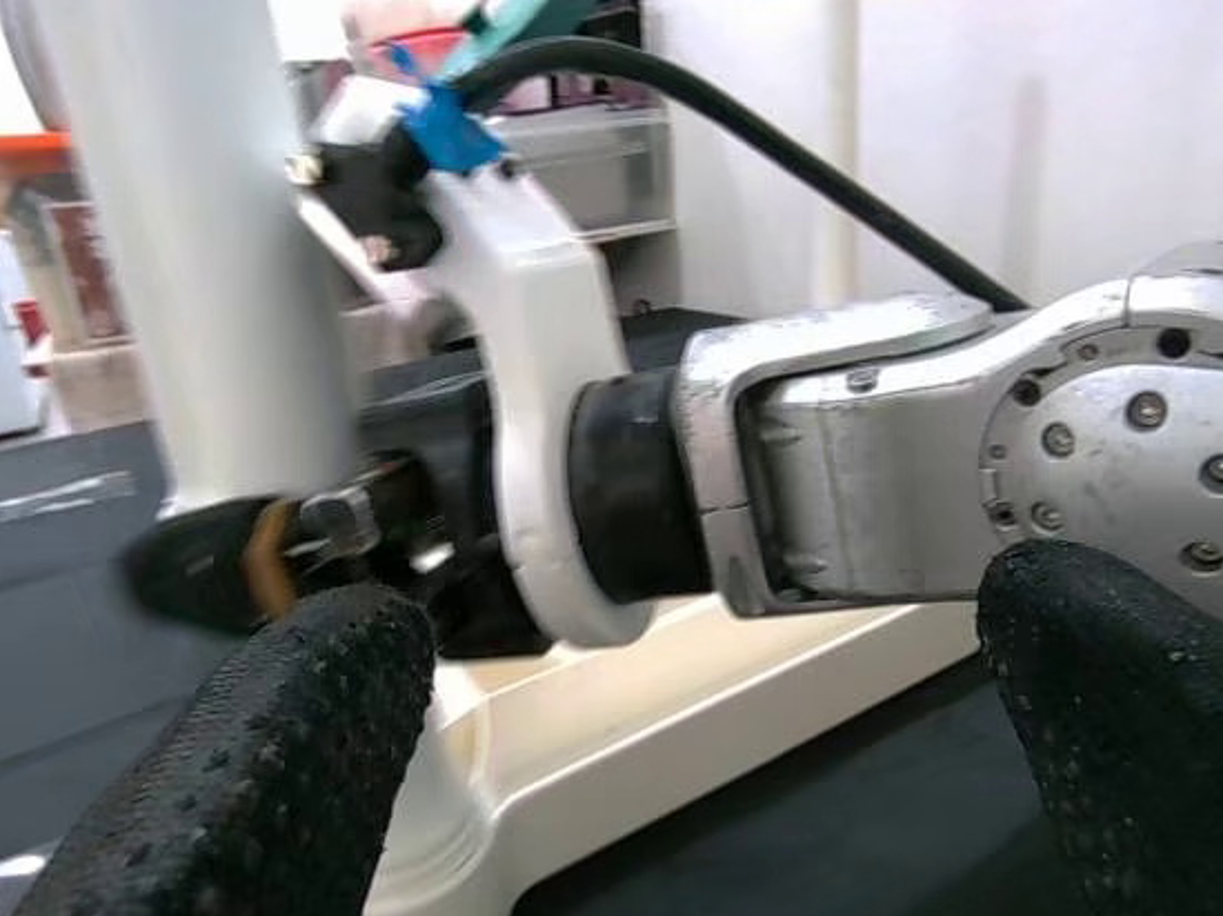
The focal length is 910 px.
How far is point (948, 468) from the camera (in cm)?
15.2
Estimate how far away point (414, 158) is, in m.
0.180
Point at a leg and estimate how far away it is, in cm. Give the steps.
Location: (172, 225)
Edges: (111, 261), (294, 214)
Span in pixels = sqrt((294 - 111)**2 + (261 - 214)**2) = 189 px
True span ~ 4.2 cm
Depth = focal length * true span / span in pixels = 910 * 4.2 / 189 = 20.2 cm
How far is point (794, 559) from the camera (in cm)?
17.0
